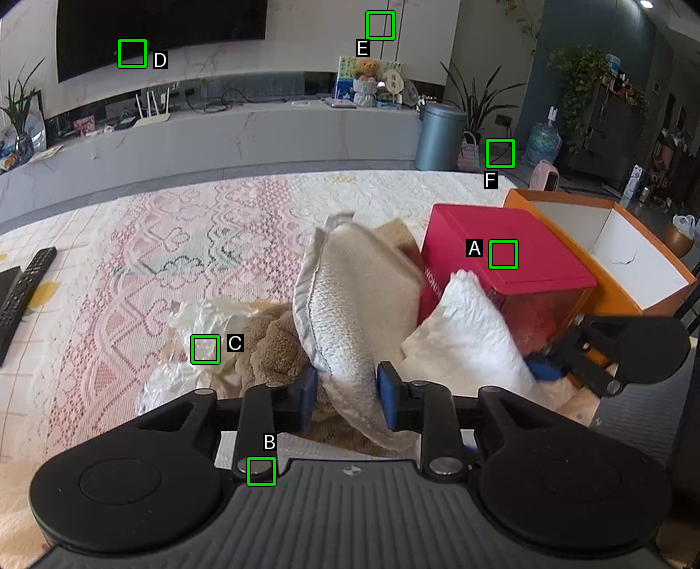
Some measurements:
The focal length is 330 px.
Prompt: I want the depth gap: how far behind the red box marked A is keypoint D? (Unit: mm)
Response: about 801 millimeters

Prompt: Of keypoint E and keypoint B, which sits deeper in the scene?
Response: keypoint E

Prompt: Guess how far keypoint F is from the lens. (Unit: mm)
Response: about 2188 millimeters

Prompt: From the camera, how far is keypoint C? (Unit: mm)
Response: about 194 millimeters

